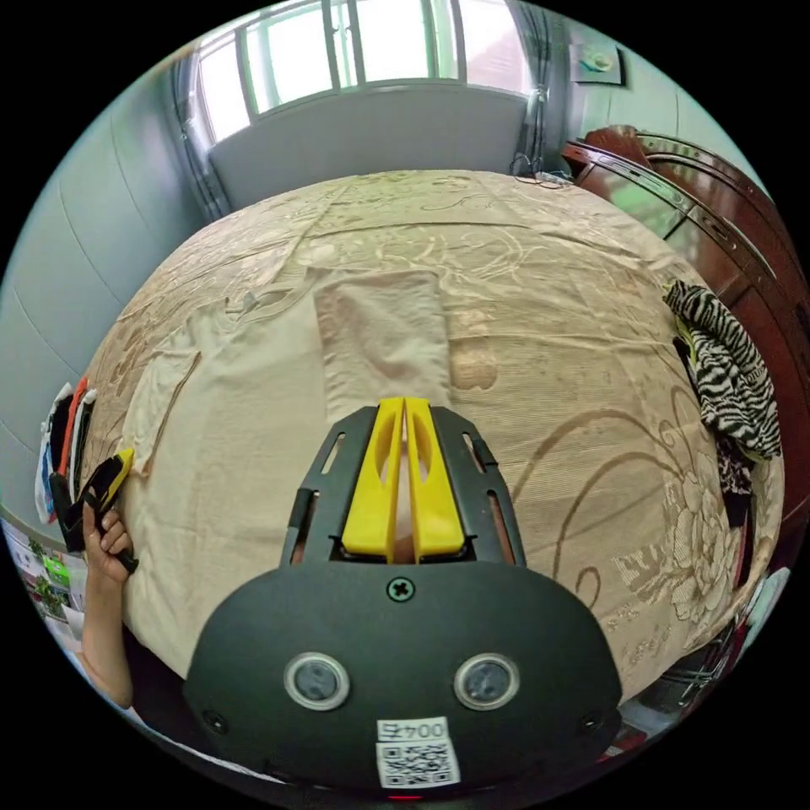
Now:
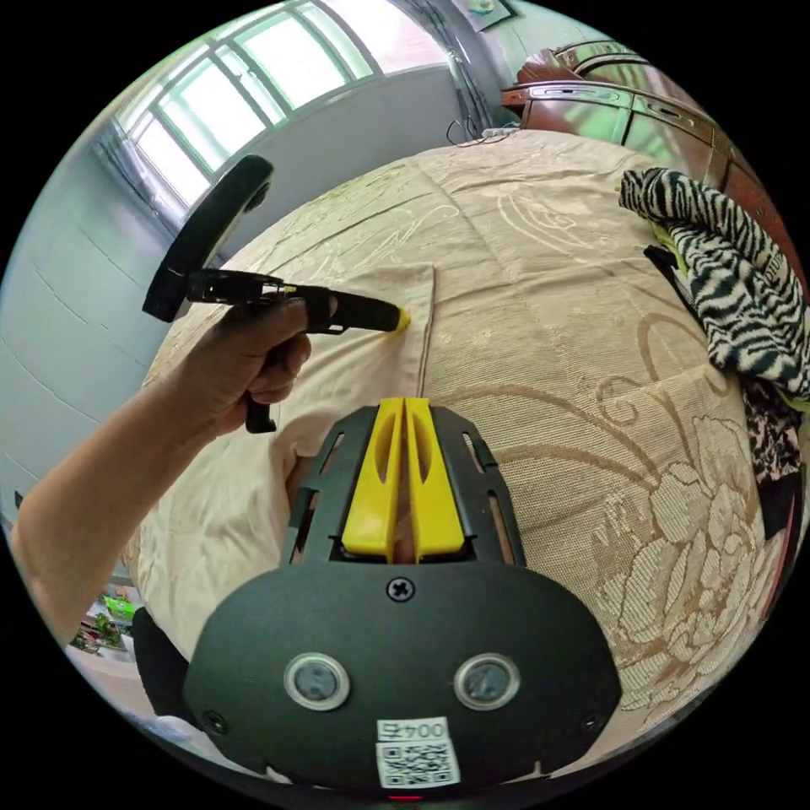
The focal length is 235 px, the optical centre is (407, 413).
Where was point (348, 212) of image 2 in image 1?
[429, 204]
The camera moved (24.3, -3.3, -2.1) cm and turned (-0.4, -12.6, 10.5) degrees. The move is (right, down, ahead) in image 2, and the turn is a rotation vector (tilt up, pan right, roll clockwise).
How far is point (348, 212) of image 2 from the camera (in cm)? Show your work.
In image 1: (429, 204)
Lens distortion: too large to triangulate
Depth ≈ 53.7 cm
